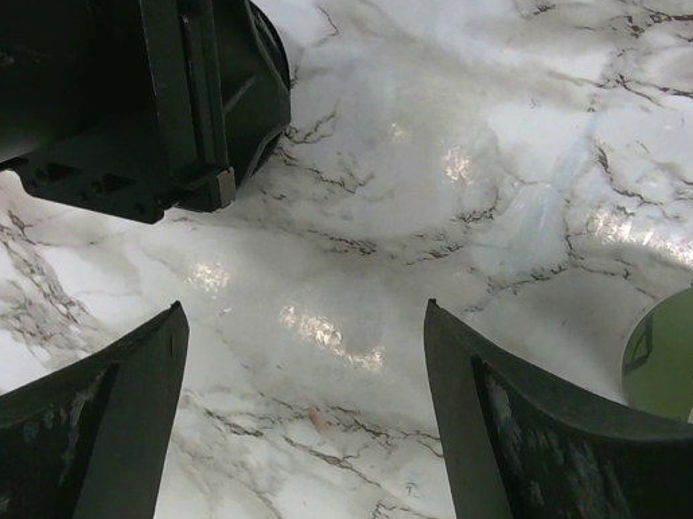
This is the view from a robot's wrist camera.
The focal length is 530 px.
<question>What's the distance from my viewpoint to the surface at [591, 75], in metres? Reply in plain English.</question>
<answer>Its depth is about 0.205 m.</answer>
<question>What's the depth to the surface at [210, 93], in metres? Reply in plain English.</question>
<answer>It's roughly 0.127 m from the lens.</answer>
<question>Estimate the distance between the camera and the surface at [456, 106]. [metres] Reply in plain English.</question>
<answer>Roughly 0.217 m.</answer>
